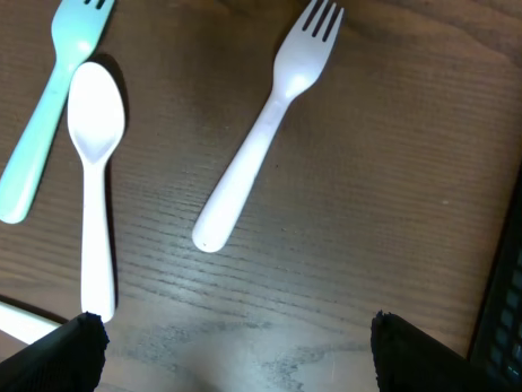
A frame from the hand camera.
**Question:** From fingertips to the white serving spoon at pixel (97, 122), what's the distance?
**Answer:** Approximately 0.16 meters

**Question:** Looking down the gripper's axis, how far ahead of the tips is the fork at pixel (305, 50)?
**Answer:** Approximately 0.14 meters

**Question:** Could you tell me the side and height adjustment to line the gripper up with the fork at pixel (305, 50)?
**Answer:** 0.04 meters right and 0.06 meters up

